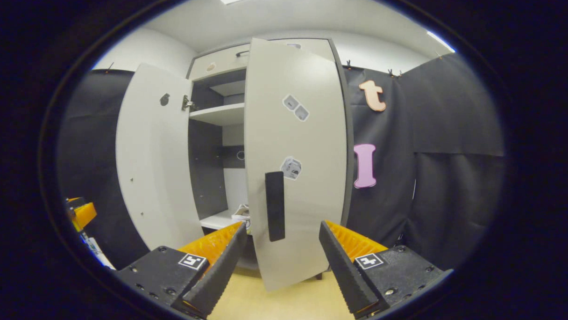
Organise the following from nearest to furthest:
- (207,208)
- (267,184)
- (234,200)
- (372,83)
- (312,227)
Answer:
(267,184) < (312,227) < (207,208) < (234,200) < (372,83)

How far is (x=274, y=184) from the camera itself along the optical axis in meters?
0.32

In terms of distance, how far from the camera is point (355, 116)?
86.6cm

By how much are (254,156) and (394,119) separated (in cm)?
103.8

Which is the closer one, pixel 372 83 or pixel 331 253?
pixel 331 253

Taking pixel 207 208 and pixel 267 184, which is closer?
pixel 267 184

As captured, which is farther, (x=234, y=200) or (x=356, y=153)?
(x=356, y=153)

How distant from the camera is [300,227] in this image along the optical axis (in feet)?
1.15

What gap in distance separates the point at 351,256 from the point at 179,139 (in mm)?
505

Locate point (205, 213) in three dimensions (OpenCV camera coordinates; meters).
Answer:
(-0.311, 0.237, 0.502)

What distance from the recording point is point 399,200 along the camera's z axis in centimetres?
82.4

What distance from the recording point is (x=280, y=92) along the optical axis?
30.7cm

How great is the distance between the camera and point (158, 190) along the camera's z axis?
0.933ft

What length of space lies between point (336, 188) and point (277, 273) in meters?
0.37

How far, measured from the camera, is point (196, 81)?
397 mm

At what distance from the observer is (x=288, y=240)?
1.142 feet

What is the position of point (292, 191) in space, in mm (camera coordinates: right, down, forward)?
(20, 80, 333)

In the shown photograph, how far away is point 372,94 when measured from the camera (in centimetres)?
83.0

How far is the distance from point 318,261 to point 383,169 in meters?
0.79

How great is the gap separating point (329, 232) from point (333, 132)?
0.29 metres

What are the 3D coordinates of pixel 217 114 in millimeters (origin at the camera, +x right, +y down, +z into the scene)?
(-222, -177, 449)

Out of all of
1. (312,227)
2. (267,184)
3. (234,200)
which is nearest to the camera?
(267,184)

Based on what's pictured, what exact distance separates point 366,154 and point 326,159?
0.67 m
